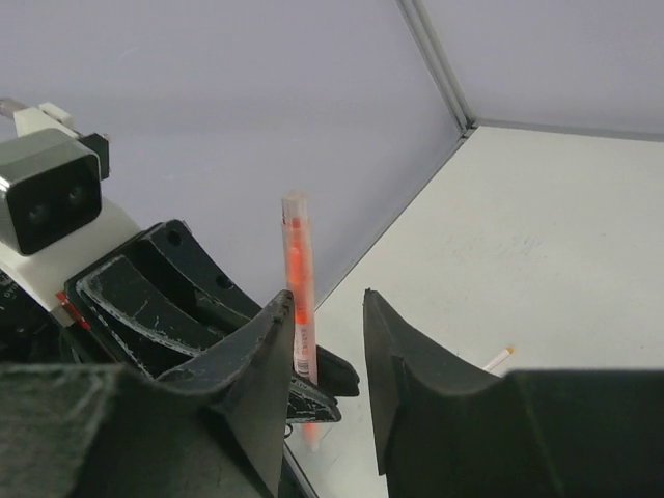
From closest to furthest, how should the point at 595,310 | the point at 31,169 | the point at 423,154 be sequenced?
the point at 31,169 → the point at 595,310 → the point at 423,154

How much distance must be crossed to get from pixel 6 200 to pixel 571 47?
708 millimetres

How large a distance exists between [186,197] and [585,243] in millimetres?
603

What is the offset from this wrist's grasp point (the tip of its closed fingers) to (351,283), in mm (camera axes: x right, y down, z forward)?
(35, 43, 621)

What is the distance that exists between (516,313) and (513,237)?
137mm

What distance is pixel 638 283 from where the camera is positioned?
0.48m

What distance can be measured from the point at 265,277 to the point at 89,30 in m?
0.47

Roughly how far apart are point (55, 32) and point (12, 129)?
133 mm

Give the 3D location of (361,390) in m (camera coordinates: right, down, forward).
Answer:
(0.042, 0.210, 0.611)

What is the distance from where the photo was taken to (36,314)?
22.1 centimetres

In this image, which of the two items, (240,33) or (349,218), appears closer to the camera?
(240,33)

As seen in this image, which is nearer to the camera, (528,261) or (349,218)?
(528,261)

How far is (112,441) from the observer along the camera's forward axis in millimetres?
34

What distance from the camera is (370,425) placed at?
56.6 centimetres

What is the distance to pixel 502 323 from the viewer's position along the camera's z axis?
549mm

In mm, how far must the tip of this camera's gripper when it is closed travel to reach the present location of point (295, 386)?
47

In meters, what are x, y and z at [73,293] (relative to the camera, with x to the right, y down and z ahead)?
(-0.110, 0.017, 0.169)

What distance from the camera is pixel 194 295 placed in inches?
7.64

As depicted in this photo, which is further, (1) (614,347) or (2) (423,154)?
(2) (423,154)

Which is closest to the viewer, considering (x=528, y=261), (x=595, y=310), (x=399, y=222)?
(x=595, y=310)

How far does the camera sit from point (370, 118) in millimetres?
791

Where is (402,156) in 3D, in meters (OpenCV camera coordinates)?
(0.146, -0.204, 0.862)

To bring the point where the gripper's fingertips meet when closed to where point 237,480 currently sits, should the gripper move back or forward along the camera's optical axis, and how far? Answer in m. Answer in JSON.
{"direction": "back", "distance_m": 0.079}

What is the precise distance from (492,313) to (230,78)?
1.744 feet

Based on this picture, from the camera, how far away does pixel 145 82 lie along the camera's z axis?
0.57 metres

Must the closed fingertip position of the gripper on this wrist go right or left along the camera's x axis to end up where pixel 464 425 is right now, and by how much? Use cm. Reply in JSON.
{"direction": "right", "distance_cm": 1.7}

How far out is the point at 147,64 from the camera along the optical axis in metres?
0.57
